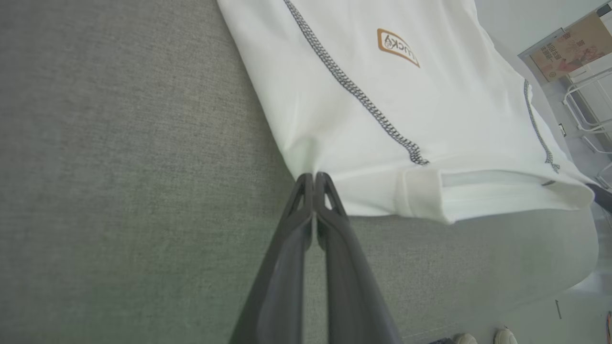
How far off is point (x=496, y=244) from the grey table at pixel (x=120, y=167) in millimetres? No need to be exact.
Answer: 341
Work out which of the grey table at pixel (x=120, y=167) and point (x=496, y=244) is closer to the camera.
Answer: grey table at pixel (x=120, y=167)
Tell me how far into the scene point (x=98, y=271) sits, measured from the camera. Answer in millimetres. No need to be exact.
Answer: 97
